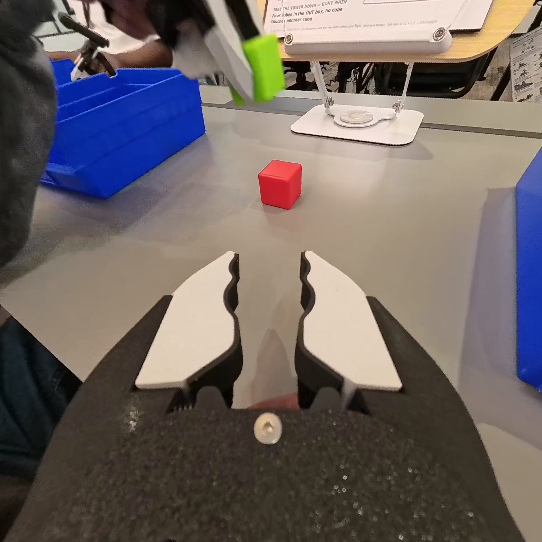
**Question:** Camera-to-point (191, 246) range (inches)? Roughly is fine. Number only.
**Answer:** 10

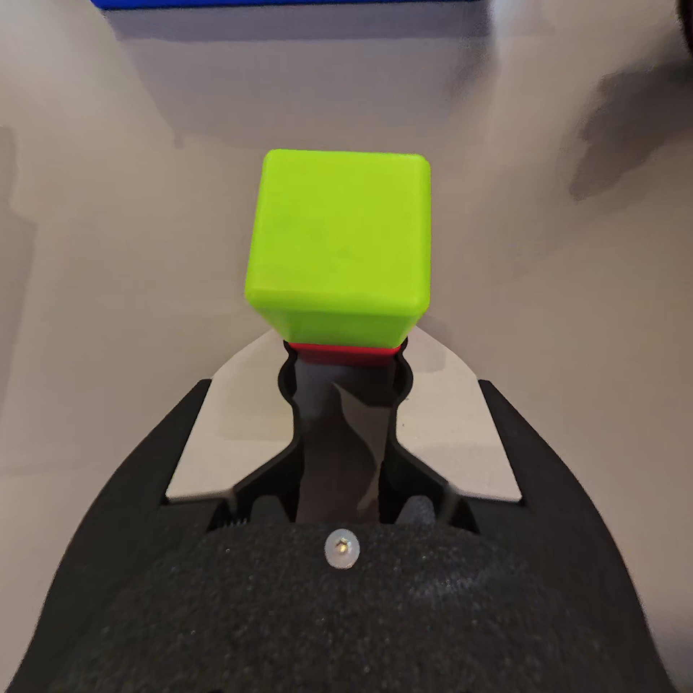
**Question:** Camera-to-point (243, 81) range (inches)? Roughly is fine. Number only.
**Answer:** 7

